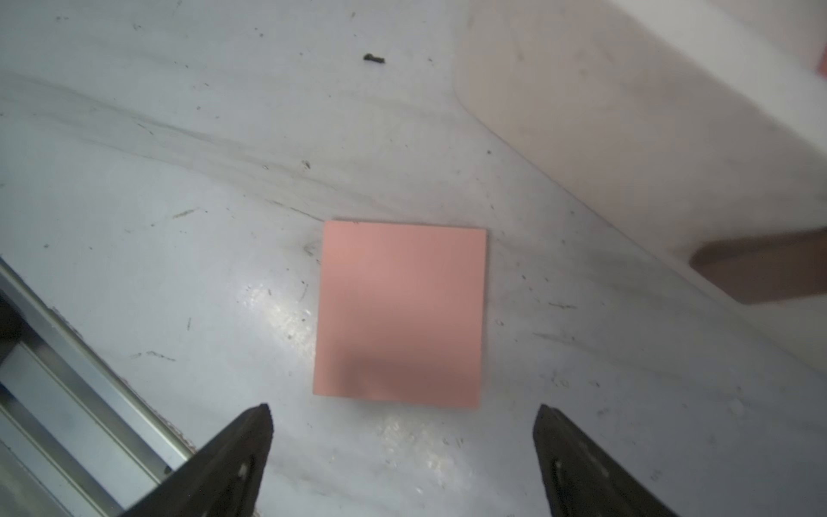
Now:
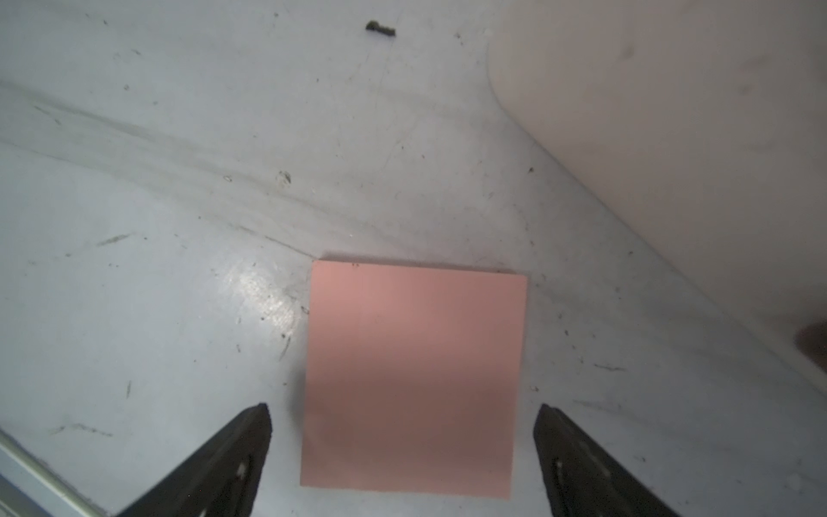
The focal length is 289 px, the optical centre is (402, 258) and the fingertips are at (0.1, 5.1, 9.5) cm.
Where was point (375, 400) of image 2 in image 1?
[371, 329]
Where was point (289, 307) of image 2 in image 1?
[307, 260]
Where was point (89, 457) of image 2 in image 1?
[158, 377]
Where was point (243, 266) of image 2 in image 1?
[274, 230]
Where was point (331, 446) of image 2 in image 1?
[337, 363]
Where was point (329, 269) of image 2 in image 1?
[337, 226]
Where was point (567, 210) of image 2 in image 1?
[519, 181]
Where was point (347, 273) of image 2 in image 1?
[350, 229]
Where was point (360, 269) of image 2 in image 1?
[360, 226]
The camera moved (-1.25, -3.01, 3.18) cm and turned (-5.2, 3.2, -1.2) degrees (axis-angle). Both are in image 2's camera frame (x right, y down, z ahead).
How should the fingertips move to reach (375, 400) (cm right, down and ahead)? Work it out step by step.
Match in image 1: (371, 329)
Lens distortion: small
Without the rotation = (371, 329) rotated by (5.2, -3.2, 1.2) degrees = (354, 301)
Disparity in y = 301 - 400 = -99 px
Pixels from centre = 301 - 258 = 43 px
Depth = (focal length × move down - pixels from centre × move ahead) / disparity = (289 × (-3.01) - 43 × 3.18) / (-99) = (-869.89 - 136.74) / (-99) = -1006.63 / (-99) = 10.2 cm
Right of the camera ≈ -0.9 cm
Down from the camera ≈ 4.7 cm
From the fingertips = (right, down, depth) - fingertips = (-0.9, 4.7, 10.2) - (0.1, 5.1, 9.5) = (-1.0, -0.4, 0.7) cm
Between the fingers? maybe
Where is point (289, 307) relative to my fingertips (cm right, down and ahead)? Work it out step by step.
Match in image 1: (307, 260)
Lens distortion: small
Without the rotation = (307, 260) rotated by (5.2, -3.2, 1.2) degrees = (289, 231)
Disparity in y = 231 - 307 = -76 px
Pixels from centre = 231 - 258 = -27 px
Depth = (focal length × move down - pixels from centre × move ahead) / disparity = (289 × (-3.01) - (-27) × 3.18) / (-76) = (-869.89 - (-85.86)) / (-76) = -784.03 / (-76) = 10.3 cm
Right of the camera = (x - centre x) × depth / focal length = (289 - 402) × 10.3 / 289 = -4.0 cm
Down from the camera = (y - centre y) × depth / focal length = (307 - 258) × 10.3 / 289 = 1.7 cm
From the fingertips = (right, down, depth) - fingertips = (-4.0, 1.7, 10.3) - (0.1, 5.1, 9.5) = (-4.1, -3.4, 0.8) cm
Between the fingers? no
